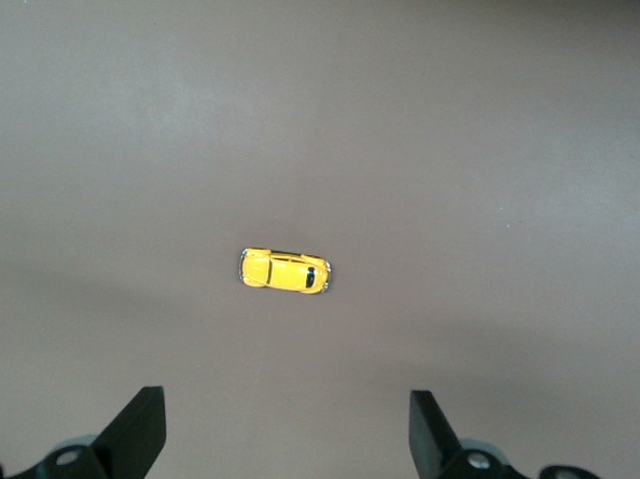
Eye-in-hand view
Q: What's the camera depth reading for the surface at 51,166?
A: About 21 in.
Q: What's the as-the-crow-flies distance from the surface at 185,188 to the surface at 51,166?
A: roughly 7 in
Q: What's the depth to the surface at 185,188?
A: The camera is 21 in from the surface at 185,188.
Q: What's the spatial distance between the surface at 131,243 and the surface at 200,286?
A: Approximately 4 in.
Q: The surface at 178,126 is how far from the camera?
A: Looks like 21 in.
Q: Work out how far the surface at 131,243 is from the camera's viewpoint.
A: Its depth is about 21 in.
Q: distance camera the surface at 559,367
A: I'd say 21 in.
